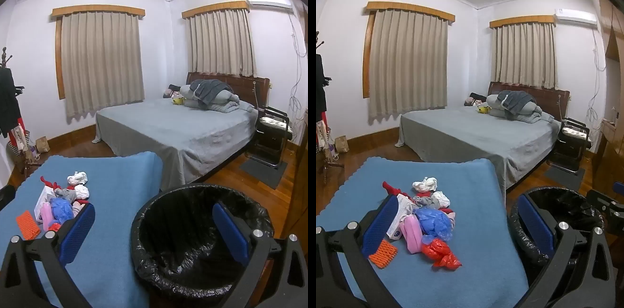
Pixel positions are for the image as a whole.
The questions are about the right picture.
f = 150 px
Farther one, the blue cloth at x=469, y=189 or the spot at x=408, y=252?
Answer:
The blue cloth at x=469, y=189.
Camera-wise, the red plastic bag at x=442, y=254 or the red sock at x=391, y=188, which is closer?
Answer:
The red plastic bag.
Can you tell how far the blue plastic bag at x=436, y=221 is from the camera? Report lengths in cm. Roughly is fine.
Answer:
28 cm.
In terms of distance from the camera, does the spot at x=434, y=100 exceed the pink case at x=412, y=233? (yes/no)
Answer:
Yes.
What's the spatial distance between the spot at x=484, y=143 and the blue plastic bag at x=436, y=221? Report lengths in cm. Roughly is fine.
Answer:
80 cm.
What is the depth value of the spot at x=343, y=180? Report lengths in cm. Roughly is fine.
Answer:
114 cm.
